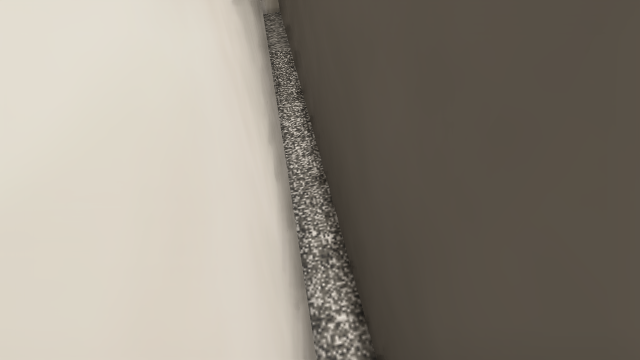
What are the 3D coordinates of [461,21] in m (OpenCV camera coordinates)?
(0.062, -0.069, 0.133)

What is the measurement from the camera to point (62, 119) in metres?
0.067

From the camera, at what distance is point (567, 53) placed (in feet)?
0.285

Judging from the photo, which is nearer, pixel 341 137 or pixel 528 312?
pixel 528 312

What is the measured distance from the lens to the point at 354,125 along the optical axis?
404 mm

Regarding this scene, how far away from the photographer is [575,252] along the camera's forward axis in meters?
0.098

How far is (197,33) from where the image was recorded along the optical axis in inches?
7.86

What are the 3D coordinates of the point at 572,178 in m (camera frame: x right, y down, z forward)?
(0.078, 0.000, 0.094)

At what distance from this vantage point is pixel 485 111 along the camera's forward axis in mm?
129

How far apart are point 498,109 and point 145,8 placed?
0.147 metres

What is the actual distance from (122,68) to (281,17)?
7.901 ft

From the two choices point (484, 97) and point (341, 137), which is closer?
point (484, 97)

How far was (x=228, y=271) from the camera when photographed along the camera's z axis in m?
0.164

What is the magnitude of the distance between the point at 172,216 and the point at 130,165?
2.7cm

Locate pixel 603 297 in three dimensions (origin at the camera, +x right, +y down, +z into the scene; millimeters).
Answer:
(85, 35, 91)

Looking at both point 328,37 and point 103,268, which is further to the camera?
point 328,37

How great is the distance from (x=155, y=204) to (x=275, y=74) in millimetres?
1630

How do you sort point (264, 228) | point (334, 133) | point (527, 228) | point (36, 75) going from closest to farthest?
1. point (36, 75)
2. point (527, 228)
3. point (264, 228)
4. point (334, 133)

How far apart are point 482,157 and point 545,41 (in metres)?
0.055

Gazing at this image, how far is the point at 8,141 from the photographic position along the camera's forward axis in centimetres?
5.3

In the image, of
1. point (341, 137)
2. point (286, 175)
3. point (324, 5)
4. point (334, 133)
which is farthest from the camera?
point (286, 175)

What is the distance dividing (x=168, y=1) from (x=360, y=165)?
303mm

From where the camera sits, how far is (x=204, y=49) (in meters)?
0.210
